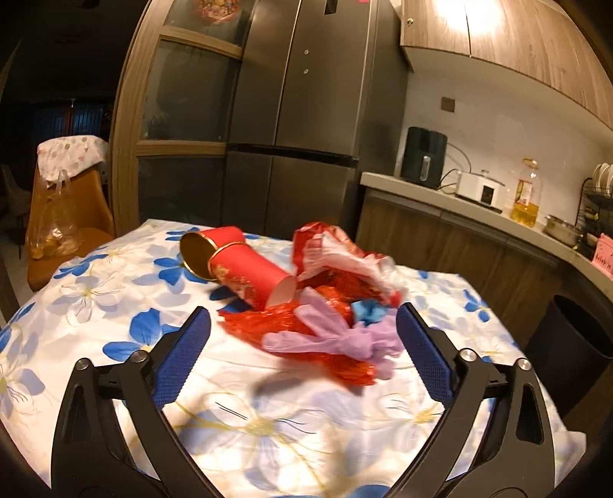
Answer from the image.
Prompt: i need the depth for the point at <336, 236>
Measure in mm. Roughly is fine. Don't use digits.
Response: Two hundred sixty-nine millimetres

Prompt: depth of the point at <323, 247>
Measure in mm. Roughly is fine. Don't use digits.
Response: Two hundred forty-four millimetres

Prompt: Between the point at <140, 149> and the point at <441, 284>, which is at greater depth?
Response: The point at <140, 149>

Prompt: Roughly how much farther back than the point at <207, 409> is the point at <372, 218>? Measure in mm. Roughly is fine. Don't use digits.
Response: Seven hundred eighty-three millimetres

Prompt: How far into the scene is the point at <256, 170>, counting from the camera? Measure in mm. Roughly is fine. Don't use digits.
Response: One thousand twenty-seven millimetres

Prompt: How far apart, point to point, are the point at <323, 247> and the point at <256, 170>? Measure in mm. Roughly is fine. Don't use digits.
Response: Eight hundred eighty-seven millimetres

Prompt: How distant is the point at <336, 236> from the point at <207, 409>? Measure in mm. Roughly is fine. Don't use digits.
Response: Two hundred twenty-one millimetres

